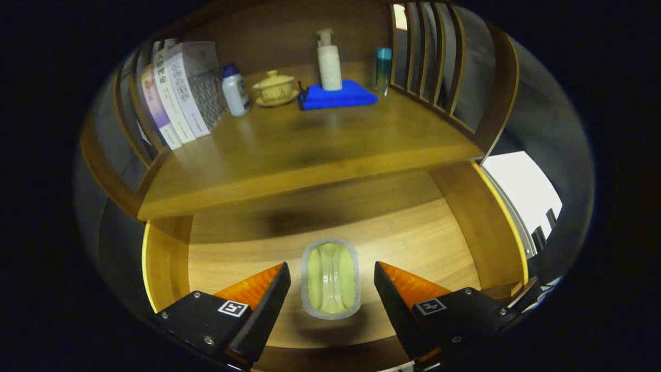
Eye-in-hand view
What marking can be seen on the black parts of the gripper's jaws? Each one has a small white square outline with a symbol inside it.
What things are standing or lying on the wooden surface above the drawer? Books, bottles, a lidded cup, a blue cloth-like item
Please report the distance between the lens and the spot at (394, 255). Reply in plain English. 22.0 centimeters or so.
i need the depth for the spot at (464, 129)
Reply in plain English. Around 22.1 centimeters.
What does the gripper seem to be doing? It seems to be reaching for, or letting go of, a pale green object in an open drawer.
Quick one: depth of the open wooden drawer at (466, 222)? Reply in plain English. 22.4 centimeters, roughly.
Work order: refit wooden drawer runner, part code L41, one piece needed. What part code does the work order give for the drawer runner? L41
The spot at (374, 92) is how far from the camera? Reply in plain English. Close to 35.1 centimeters.
